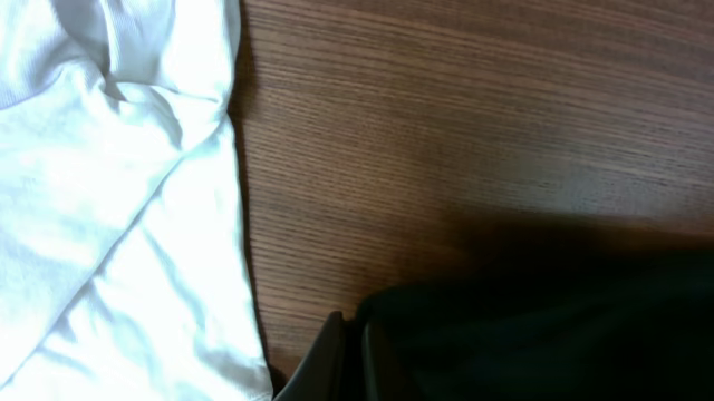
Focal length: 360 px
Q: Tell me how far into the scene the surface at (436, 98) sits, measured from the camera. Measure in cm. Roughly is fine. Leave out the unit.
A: 16
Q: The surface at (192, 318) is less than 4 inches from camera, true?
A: No
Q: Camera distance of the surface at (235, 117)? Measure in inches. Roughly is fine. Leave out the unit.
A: 6
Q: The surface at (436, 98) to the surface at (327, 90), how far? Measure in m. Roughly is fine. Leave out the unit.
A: 0.05
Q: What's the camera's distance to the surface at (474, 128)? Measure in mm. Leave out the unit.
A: 161
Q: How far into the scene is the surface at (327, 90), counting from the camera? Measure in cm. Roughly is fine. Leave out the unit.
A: 15
